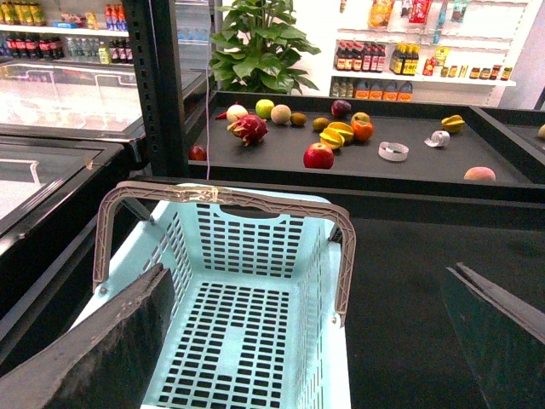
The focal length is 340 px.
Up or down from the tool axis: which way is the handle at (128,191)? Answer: down
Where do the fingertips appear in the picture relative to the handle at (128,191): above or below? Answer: below
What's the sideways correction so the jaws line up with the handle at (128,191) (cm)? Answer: 17.4 left
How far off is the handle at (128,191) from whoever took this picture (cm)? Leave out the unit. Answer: 38.6
